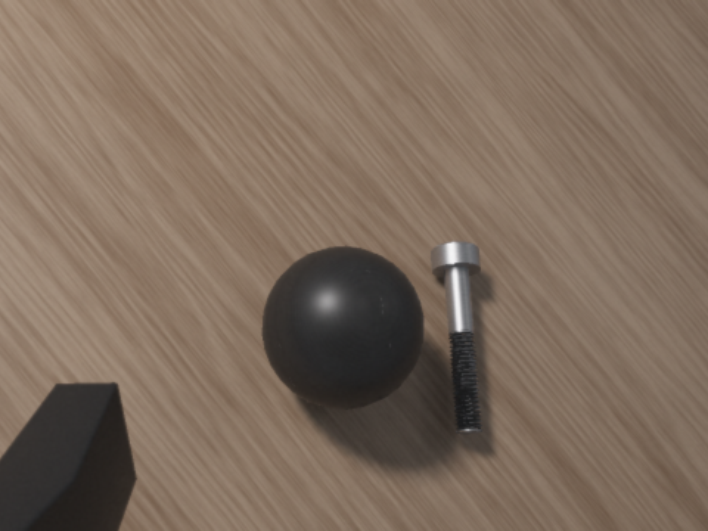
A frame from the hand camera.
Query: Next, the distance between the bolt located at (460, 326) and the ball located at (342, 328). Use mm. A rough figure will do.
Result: 58 millimeters
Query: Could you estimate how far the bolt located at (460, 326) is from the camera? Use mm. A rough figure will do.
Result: 226 millimeters
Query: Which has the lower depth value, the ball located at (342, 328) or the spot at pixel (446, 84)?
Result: the ball located at (342, 328)
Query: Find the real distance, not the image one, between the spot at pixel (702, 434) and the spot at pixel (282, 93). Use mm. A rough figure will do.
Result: 183 millimeters
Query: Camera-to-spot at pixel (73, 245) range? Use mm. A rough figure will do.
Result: 203 millimeters
